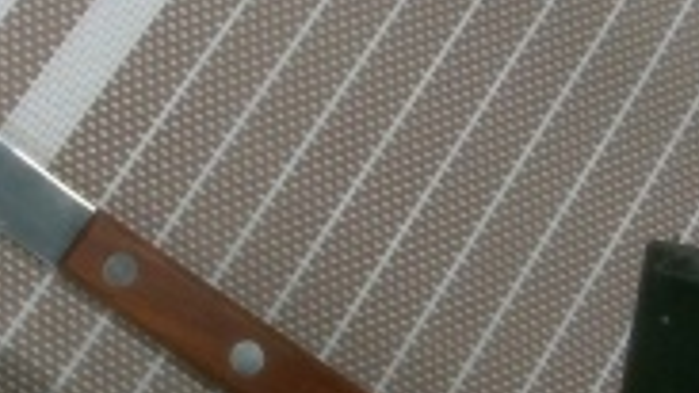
Q: How far from the spot at [517, 364] is the spot at [211, 272]? I need it in cm. A rough figure will do. Number only.
A: 6
Q: What's the z-distance of the spot at [544, 257] from the camera? I need it in cm. A rough figure will do. Number only.
A: 18
Q: Tell me the distance between the camera and the spot at [139, 127]. I need it in cm. A rough figure will do. Number only.
A: 15
Q: Along the viewing direction, how far away is the spot at [208, 9]? I need it in cm. A rough figure will do. Number only.
A: 16
Q: Could you estimate how far the spot at [257, 318] is from the camera? I need it in cm. A rough figure will do. Number only.
A: 15
